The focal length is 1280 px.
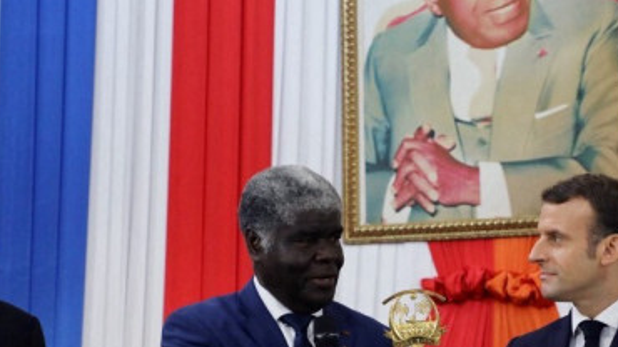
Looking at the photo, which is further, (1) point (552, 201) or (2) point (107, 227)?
(2) point (107, 227)

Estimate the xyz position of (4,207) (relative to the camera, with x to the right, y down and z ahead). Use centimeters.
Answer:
(-132, 15, 562)

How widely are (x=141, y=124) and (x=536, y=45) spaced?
5.68ft

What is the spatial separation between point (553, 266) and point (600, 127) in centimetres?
164

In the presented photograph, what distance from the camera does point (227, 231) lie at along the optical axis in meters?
5.42

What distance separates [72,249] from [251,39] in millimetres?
1187

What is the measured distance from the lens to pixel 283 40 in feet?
18.1

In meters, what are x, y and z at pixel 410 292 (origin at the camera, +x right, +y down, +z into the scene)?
(0.26, 0.31, 3.29)

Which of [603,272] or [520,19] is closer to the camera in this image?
[603,272]

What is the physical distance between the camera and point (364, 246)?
5.32 m

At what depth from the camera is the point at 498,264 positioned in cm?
516

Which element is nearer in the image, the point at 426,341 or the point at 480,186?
the point at 426,341

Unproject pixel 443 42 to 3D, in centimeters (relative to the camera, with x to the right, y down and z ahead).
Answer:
(56, -55, 535)

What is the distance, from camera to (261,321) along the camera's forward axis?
11.1 feet

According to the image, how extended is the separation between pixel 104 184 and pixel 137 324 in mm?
629

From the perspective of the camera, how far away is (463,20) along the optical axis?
5.33 meters

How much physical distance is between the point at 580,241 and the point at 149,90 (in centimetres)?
252

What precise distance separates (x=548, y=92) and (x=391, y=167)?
719 mm

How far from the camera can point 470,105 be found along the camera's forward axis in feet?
17.3

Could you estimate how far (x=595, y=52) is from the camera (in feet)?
17.0

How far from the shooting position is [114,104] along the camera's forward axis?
5623 millimetres
